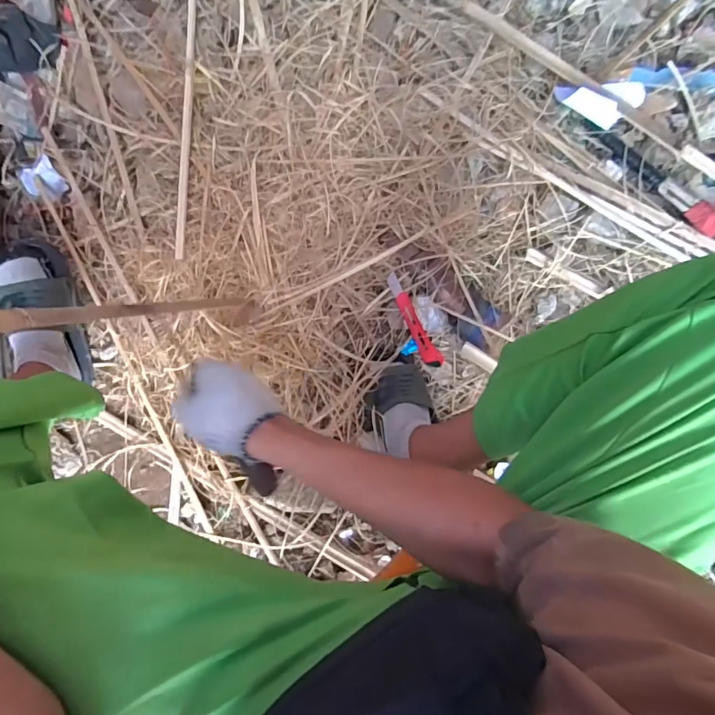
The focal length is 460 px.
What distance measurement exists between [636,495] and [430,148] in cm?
65.0

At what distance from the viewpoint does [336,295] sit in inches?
31.01

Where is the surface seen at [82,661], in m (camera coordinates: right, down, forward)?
(-0.201, 0.222, 0.335)

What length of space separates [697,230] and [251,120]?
786mm

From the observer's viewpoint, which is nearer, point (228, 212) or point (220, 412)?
point (220, 412)

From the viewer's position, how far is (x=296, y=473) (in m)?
0.44

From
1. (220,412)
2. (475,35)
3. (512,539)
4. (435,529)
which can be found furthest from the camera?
(475,35)

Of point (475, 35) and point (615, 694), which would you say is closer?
point (615, 694)

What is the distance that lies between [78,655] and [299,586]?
194 millimetres

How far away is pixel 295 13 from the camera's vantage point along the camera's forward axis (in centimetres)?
82.8

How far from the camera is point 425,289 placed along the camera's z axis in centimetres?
79.6

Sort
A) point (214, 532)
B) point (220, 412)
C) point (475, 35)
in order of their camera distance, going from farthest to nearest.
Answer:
point (475, 35) > point (214, 532) > point (220, 412)

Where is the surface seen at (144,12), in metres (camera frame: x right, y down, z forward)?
(-0.386, -0.625, 0.832)

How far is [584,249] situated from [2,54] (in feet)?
3.53

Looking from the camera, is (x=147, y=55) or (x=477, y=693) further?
(x=147, y=55)

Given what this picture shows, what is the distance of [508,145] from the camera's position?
2.615 feet

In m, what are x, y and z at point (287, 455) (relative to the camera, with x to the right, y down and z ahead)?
(-0.067, 0.094, 0.441)

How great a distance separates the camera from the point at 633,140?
2.820ft

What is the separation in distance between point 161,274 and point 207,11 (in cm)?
48.5

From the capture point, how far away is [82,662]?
0.34 m

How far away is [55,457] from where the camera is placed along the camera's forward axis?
0.78m

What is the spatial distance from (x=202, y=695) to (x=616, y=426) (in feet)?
1.33

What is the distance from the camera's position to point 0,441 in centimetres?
44.0
